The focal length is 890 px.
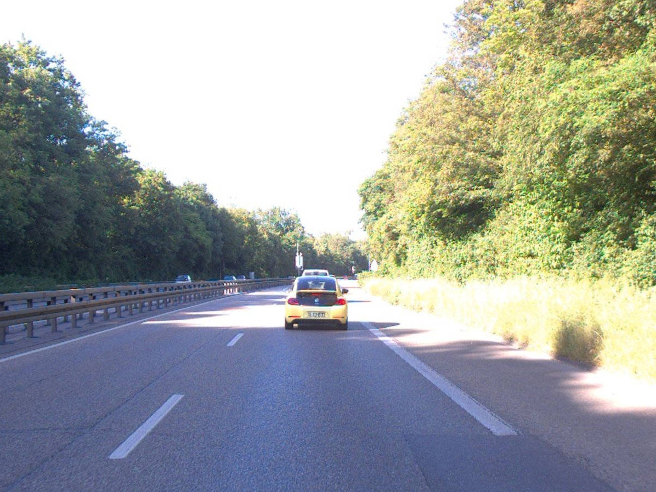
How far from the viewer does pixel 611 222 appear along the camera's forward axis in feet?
84.1

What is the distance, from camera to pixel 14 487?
613cm

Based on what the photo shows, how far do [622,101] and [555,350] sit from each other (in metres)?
6.85

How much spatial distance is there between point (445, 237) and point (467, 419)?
40.8 metres

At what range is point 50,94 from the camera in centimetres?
7567

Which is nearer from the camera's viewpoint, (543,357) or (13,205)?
(543,357)

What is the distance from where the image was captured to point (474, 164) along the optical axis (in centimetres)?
4109

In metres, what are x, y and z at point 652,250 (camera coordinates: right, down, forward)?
(8.22, 0.10, 22.49)

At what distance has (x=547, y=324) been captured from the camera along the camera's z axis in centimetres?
1893

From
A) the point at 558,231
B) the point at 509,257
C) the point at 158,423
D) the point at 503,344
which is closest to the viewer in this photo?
the point at 158,423

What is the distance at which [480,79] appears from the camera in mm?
38658

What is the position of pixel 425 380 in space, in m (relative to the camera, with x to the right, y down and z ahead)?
(1.43, 1.88, 12.92)

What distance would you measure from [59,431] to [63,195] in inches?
2565

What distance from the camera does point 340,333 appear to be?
22.7 metres

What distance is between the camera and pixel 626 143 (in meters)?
23.1

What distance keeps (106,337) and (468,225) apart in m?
29.7

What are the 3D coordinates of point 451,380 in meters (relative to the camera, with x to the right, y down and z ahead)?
(1.82, 1.90, 13.02)

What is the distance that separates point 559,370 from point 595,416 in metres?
4.90

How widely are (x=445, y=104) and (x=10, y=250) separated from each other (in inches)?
1728

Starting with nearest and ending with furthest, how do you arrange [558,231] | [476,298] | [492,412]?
[492,412]
[476,298]
[558,231]

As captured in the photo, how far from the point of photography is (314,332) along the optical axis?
23.1 m

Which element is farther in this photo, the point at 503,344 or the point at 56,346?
the point at 503,344

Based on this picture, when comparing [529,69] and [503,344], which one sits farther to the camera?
[529,69]
